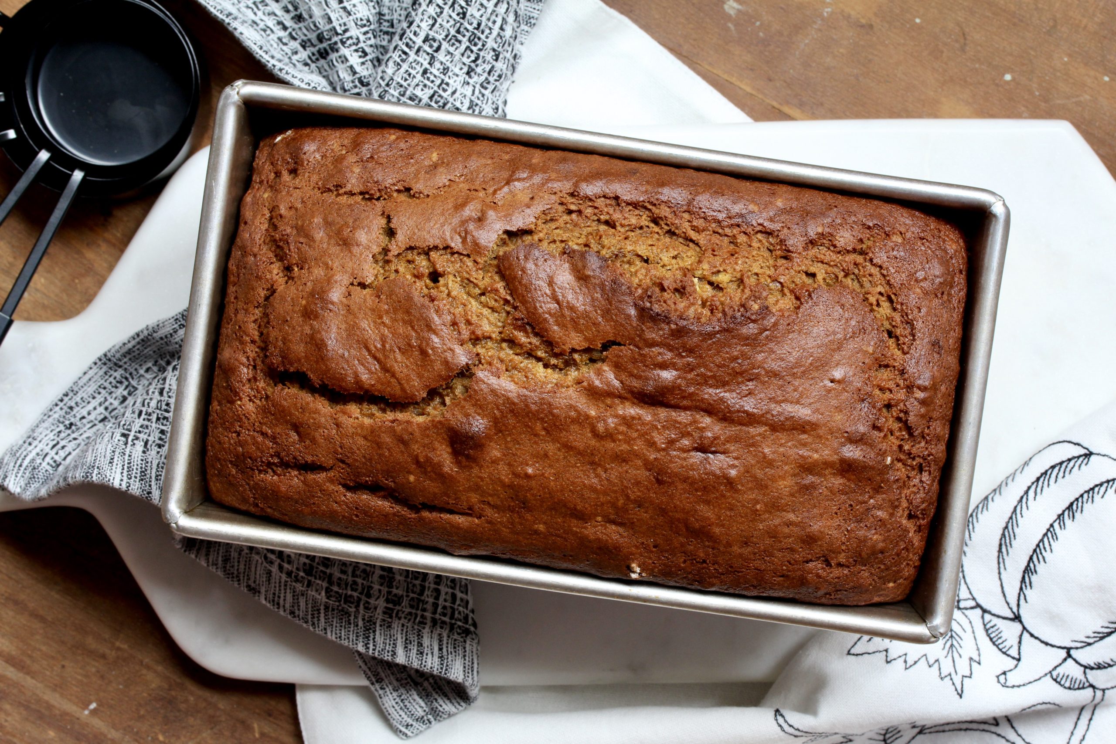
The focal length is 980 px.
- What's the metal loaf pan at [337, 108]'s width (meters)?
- 0.139 meters
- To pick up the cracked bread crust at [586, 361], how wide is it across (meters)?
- 0.123 meters
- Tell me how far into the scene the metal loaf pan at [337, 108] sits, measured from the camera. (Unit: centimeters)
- 30.2 centimeters
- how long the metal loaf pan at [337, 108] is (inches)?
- 9.6 inches
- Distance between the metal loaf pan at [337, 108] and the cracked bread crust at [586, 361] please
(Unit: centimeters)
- 11.0 centimeters
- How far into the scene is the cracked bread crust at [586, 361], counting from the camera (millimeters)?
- 291 millimeters
